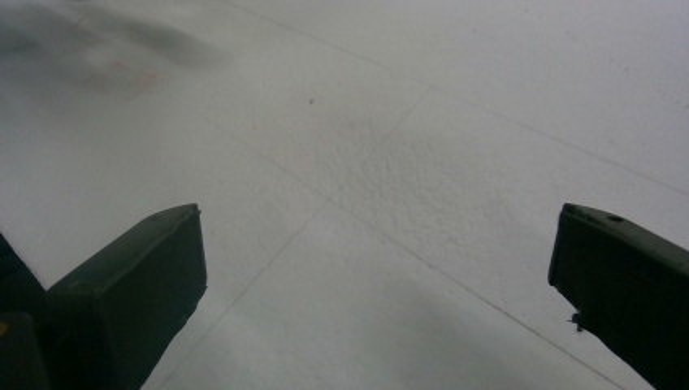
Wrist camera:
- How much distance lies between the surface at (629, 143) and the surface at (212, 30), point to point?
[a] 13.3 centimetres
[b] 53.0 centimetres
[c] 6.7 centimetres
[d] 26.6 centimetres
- d
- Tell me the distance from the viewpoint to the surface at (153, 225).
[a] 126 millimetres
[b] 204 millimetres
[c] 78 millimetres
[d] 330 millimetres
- c
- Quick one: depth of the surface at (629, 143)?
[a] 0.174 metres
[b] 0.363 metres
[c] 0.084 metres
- a
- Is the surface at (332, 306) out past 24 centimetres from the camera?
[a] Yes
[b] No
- b
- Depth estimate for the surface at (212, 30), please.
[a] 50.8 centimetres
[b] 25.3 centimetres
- b
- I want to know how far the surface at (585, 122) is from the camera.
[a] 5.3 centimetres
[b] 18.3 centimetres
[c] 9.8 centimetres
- b
